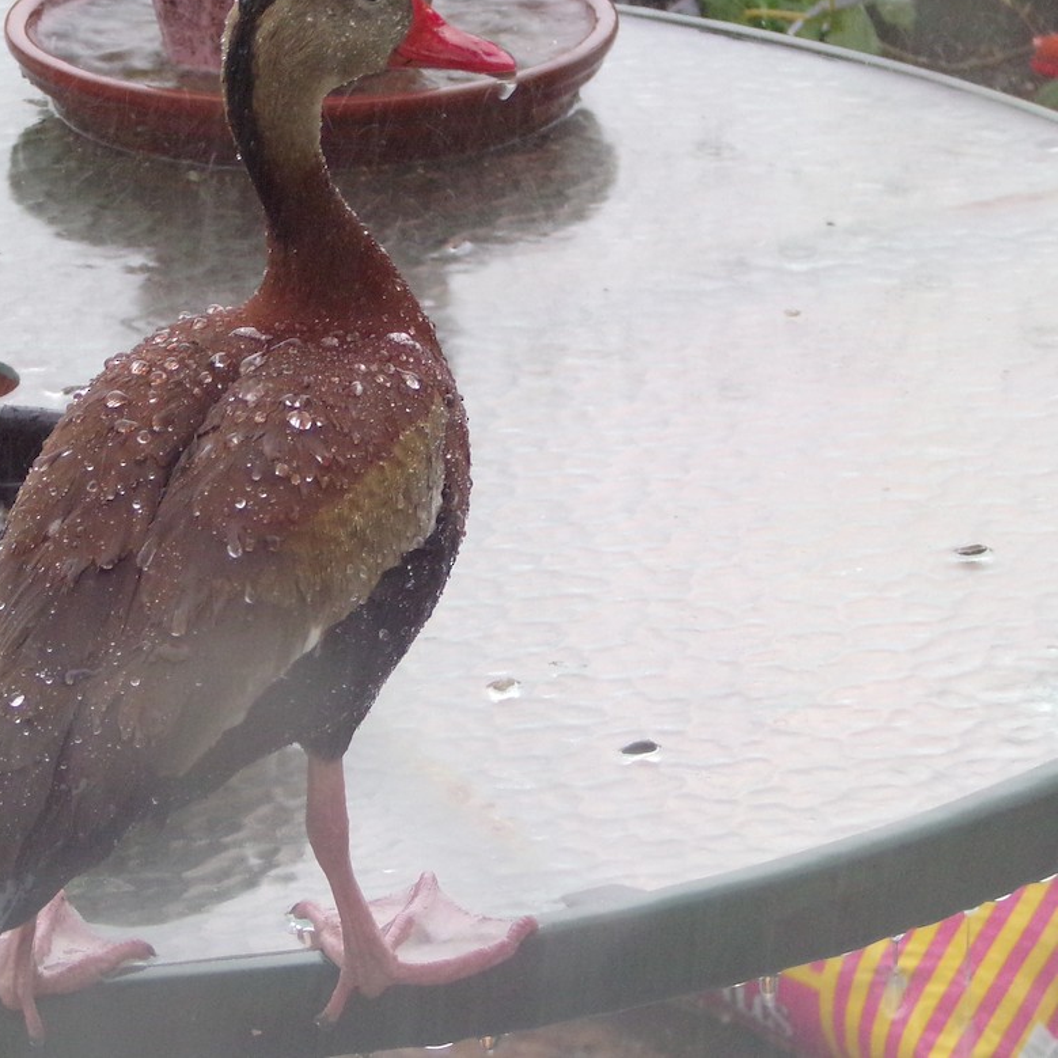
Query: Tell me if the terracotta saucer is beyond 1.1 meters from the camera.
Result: yes
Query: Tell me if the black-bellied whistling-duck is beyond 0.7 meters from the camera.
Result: yes
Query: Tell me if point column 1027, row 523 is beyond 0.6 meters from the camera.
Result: yes
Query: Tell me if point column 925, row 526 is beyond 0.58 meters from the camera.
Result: yes
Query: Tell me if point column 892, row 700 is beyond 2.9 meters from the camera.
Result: no
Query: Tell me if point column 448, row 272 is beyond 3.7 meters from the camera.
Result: no
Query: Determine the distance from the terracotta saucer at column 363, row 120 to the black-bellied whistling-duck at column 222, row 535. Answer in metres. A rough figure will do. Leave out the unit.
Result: 0.6
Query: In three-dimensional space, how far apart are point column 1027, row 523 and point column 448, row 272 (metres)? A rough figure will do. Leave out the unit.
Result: 0.4
